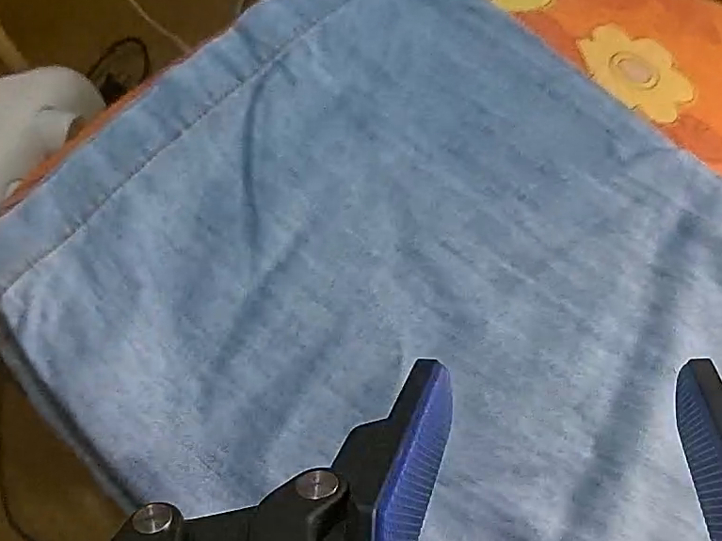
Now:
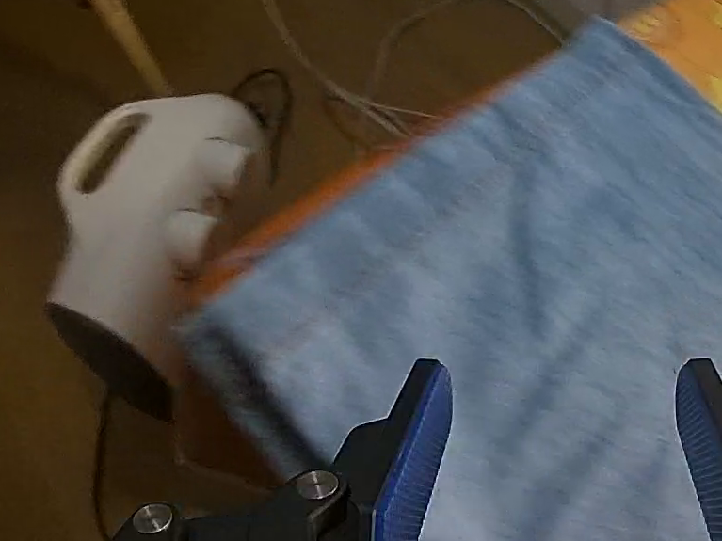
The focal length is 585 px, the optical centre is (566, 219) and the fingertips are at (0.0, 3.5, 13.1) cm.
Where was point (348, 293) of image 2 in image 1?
[82, 223]
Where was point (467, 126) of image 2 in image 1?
[210, 49]
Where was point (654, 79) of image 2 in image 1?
out of view
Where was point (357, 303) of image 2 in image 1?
[88, 232]
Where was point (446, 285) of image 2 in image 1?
[171, 206]
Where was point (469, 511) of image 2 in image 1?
[182, 434]
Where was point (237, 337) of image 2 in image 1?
out of view
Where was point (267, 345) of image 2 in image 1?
[6, 280]
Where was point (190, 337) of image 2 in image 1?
out of view
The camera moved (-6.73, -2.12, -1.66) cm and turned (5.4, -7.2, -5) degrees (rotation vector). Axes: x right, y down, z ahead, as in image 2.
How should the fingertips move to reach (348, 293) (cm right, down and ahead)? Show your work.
Match in image 1: (82, 223)
Lens distortion: too large to triangulate
Estimated depth ≈ 17.1 cm
Right of the camera ≈ -6.8 cm
Down from the camera ≈ 2.3 cm
From the fingertips = (right, down, depth) − fingertips = (-6.8, 2.3, 17.1) − (0.0, 3.5, 13.1) = (-6.8, -1.2, 4.0) cm
If I closed now, would that point be between the fingertips? no
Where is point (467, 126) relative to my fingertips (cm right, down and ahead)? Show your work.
Match in image 1: (210, 49)
Lens distortion: too large to triangulate
Estimated depth ≈ 22.3 cm
Right of the camera = (x − centre x) × depth / focal length = (467 − 566) × 22.3 / 585 = -3.8 cm
Down from the camera = (y − centre y) × depth / focal length = (126 − 219) × 22.3 / 585 = -3.5 cm
From the fingertips = (right, down, depth) − fingertips = (-3.8, -3.5, 22.3) − (0.0, 3.5, 13.1) = (-3.8, -7.0, 9.2) cm
If I closed now, would that point be between the fingertips? no
